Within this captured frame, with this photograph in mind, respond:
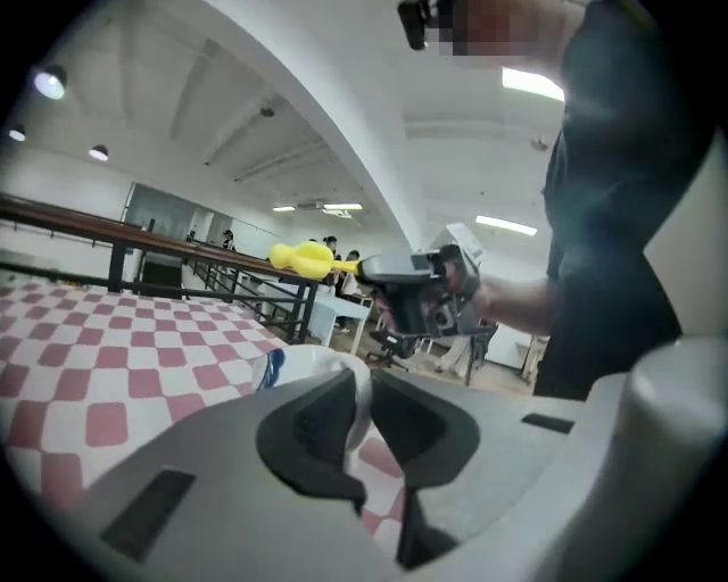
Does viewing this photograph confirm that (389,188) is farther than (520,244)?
No

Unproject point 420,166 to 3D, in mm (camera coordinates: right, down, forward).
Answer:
(1089, -2303, 2748)

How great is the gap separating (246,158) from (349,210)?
3.363 meters

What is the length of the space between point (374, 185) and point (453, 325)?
6.509 ft

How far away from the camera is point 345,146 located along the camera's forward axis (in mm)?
1224

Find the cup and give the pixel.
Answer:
(306, 367)

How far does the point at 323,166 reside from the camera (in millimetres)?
3402

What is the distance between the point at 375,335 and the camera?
218.4cm

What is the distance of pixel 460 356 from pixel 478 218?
2675 mm

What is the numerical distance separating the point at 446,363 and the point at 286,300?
2.900m

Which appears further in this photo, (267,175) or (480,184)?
(267,175)

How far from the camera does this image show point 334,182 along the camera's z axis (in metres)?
3.978

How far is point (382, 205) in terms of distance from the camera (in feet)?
7.188

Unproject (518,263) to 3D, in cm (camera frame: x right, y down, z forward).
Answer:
(392.3, -63.8, 343.4)

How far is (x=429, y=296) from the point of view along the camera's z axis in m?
0.210

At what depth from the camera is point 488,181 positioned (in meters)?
2.407

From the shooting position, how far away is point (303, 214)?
611.9 cm

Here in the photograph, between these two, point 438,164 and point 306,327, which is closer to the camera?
point 306,327
